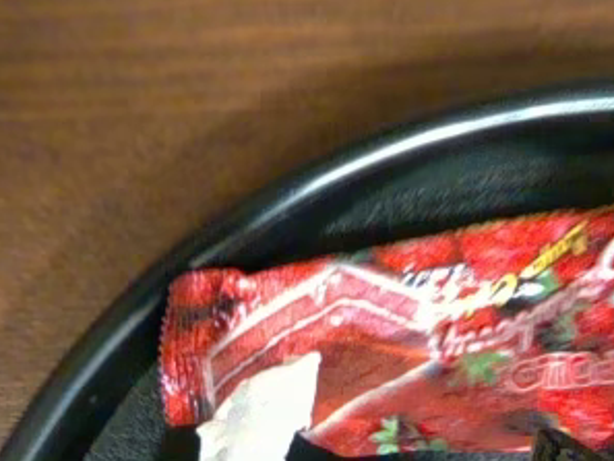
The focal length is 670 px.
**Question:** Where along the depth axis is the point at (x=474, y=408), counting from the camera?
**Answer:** Roughly 15.6 centimeters from the viewpoint.

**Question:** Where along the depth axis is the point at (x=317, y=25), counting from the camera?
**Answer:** Roughly 19.1 centimeters from the viewpoint.

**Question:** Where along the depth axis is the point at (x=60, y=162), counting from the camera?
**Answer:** Roughly 18.9 centimeters from the viewpoint.

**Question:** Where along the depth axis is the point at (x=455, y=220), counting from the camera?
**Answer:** Roughly 18.0 centimeters from the viewpoint.

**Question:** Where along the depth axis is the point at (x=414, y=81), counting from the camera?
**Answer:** Roughly 18.9 centimeters from the viewpoint.

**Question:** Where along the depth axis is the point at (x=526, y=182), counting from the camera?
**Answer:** Roughly 17.9 centimeters from the viewpoint.

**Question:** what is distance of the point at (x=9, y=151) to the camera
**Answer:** It's about 19.0 centimeters away.

